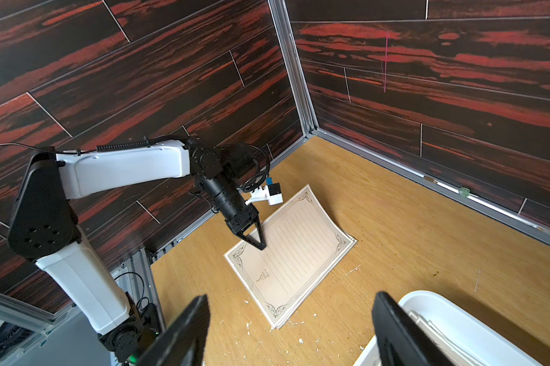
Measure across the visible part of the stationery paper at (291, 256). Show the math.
Physical span: about 26.6 cm
Opposite edges: (250, 292), (332, 221)
Apparent span = sqrt((332 - 250)^2 + (292 - 221)^2) = 108 px
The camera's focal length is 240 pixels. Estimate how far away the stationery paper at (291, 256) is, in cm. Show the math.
Depth = focal length * physical span / apparent span = 240 * 26.6 / 108 = 59.1 cm
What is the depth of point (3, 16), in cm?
44.3
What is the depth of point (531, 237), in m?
0.475
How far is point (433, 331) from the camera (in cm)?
41.3
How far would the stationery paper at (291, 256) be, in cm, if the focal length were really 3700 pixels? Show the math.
Depth = focal length * physical span / apparent span = 3700 * 26.6 / 108 = 911.3 cm
